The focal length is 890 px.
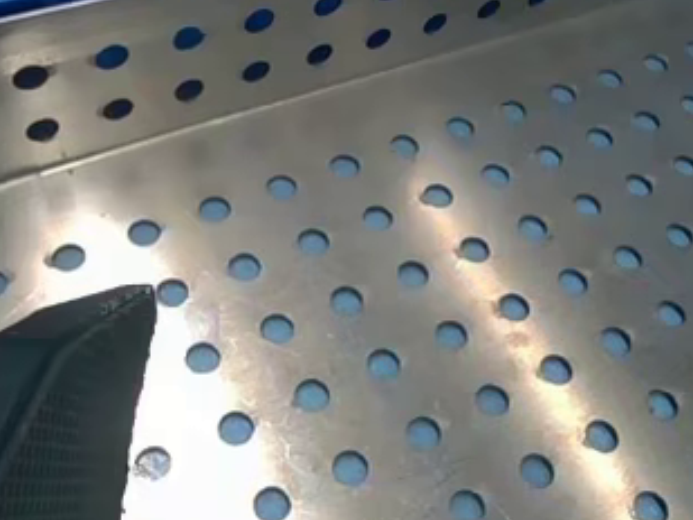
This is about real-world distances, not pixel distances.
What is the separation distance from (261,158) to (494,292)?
62mm

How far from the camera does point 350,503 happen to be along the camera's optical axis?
17.0cm

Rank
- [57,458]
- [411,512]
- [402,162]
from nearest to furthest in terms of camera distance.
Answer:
1. [57,458]
2. [411,512]
3. [402,162]

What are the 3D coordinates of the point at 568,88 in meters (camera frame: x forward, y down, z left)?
(0.235, -0.046, -0.059)

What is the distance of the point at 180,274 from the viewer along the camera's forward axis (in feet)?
0.624

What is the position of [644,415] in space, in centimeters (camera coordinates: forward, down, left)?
(18.8, 3.3, -6.3)

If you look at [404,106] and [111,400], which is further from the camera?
[404,106]

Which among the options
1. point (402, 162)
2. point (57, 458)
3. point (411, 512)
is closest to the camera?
point (57, 458)

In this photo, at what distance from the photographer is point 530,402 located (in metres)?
0.186

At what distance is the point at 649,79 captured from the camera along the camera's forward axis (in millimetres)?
240

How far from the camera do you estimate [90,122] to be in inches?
7.59

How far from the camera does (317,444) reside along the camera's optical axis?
0.175 meters

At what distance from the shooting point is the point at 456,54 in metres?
0.234

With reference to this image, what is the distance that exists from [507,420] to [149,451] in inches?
2.82

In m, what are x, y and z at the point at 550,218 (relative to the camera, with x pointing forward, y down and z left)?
(0.211, -0.010, -0.049)

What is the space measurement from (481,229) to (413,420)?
5.0 cm

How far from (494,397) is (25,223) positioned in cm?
10.6

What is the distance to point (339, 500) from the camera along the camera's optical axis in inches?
6.70

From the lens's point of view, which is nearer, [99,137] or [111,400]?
[111,400]

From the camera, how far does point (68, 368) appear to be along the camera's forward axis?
0.249ft

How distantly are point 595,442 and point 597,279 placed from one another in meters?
0.039

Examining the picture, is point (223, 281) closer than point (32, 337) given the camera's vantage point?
No

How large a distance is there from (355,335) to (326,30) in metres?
0.071
